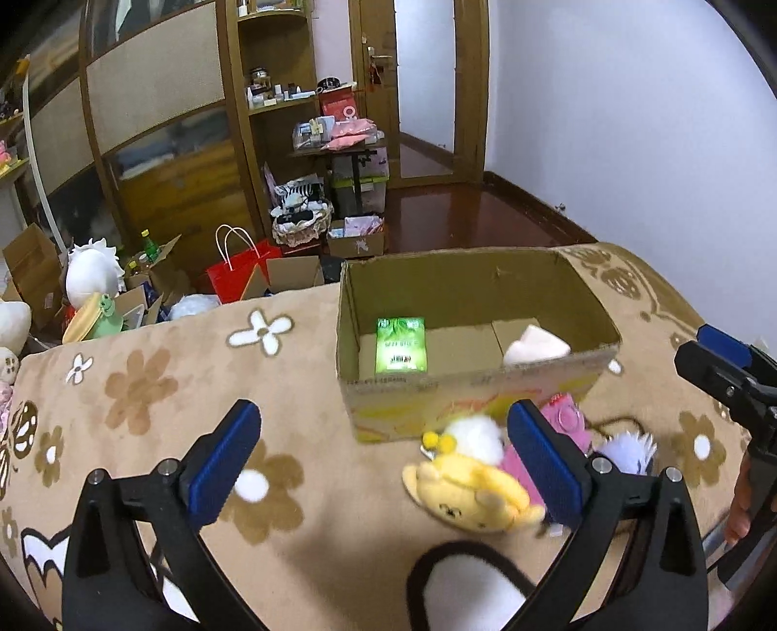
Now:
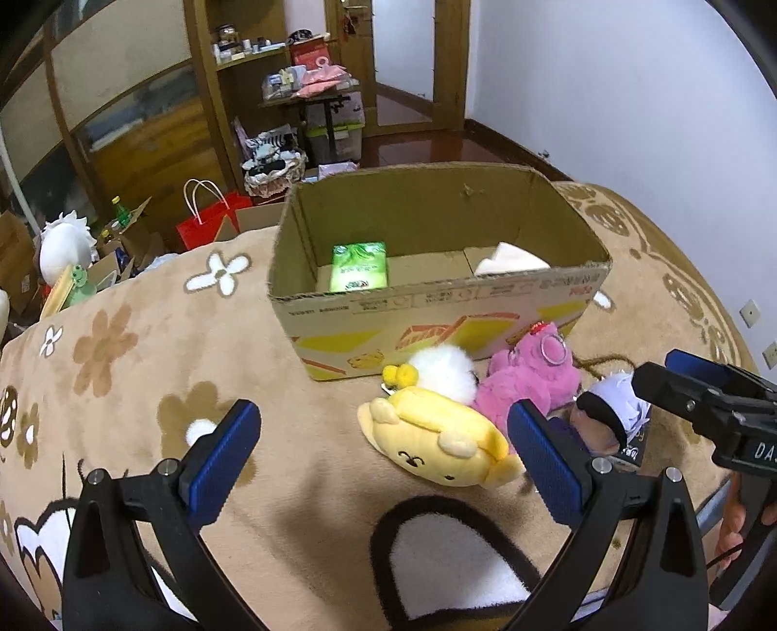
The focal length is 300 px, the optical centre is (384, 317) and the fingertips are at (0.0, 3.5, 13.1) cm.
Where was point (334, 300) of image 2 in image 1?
[395, 385]
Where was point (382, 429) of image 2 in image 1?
[426, 488]
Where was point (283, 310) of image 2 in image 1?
[350, 391]
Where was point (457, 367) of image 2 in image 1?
[488, 434]
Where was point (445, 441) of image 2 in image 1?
[480, 496]
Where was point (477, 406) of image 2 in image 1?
[504, 467]
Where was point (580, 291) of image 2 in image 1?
[594, 368]
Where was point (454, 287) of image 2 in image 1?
[493, 375]
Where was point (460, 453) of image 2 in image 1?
[490, 505]
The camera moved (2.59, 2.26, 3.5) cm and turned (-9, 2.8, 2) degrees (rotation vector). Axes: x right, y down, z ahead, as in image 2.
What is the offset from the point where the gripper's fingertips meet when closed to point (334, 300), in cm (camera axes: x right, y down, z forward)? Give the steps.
Match in image 1: (395, 385)
Lens distortion: small
Corrected for the turn = (395, 385) rotated by (9, -2.8, -2) degrees = (382, 337)
Disparity in x = 382 - 334 = 48 px
Pixels from centre = 382 - 384 = -2 px
Depth = (focal length * move right - pixels from centre * move ahead) / disparity = (300 * 2.59 - (-2) * 3.5) / 48 = (777 - (-7)) / 48 = 784 / 48 = 16.3 cm
Right of the camera = (x - centre x) * depth / focal length = (334 - 384) * 16.3 / 300 = -2.7 cm
Down from the camera = (y - centre y) * depth / focal length = (300 - 317) * 16.3 / 300 = -0.9 cm
Offset = (right, down, depth) - fingertips = (-2.7, -0.9, 16.3) - (0.0, 3.5, 13.1) = (-2.7, -4.4, 3.2) cm
If I closed now, would that point be between the fingertips? no
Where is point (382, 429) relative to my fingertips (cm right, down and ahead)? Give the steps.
Match in image 1: (426, 488)
Lens distortion: too large to triangulate
Estimated depth ~ 17.2 cm
Right of the camera ~ -0.1 cm
Down from the camera ~ 6.8 cm
Offset = (right, down, depth) - fingertips = (-0.1, 6.8, 17.2) - (0.0, 3.5, 13.1) = (-0.1, 3.3, 4.1) cm
If I closed now, would that point be between the fingertips? no
